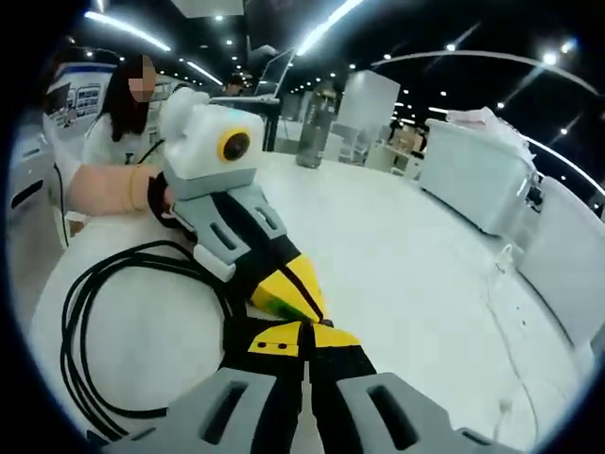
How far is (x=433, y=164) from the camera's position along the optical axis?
1.984 feet

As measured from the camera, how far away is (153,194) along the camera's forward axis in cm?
13.8

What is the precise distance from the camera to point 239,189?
16.6 cm

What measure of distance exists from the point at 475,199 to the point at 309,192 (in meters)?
0.505

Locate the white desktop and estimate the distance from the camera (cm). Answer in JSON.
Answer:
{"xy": [406, 254], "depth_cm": 24.8}

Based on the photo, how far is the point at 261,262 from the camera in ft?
0.428

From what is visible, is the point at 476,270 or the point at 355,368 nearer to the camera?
the point at 355,368

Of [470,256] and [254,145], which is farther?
[470,256]

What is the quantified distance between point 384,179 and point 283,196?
437mm

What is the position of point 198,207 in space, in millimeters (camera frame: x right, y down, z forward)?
(-85, -15, 130)

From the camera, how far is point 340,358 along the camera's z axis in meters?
0.068

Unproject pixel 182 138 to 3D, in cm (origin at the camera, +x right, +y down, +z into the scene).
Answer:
(-9.4, -6.4, 11.2)

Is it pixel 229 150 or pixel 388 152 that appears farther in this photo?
pixel 388 152

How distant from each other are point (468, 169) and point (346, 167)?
1.353ft

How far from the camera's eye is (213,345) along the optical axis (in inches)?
3.98

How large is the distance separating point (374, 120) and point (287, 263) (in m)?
5.092

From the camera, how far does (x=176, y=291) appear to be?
0.126m

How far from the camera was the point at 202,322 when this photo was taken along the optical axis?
0.113 meters
